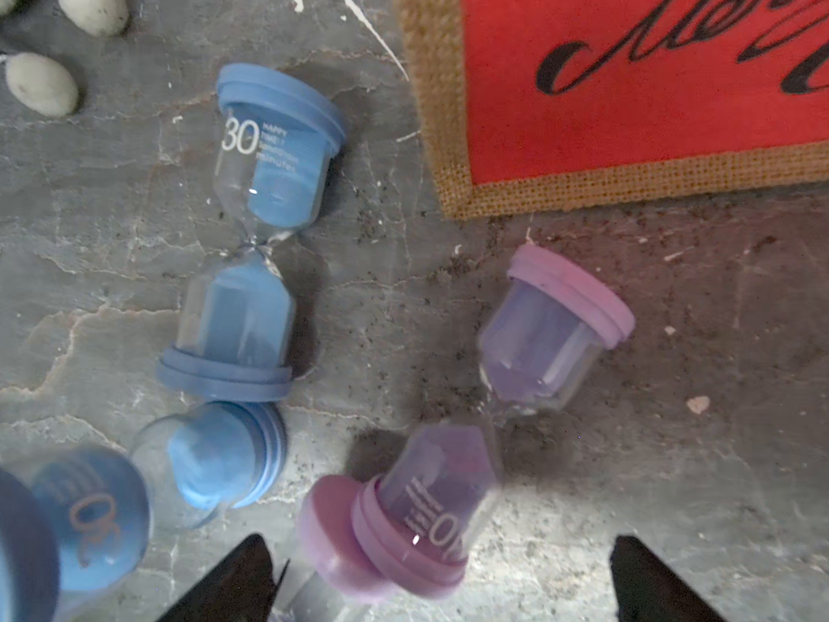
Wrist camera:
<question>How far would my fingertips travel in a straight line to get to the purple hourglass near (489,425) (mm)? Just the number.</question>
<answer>64</answer>
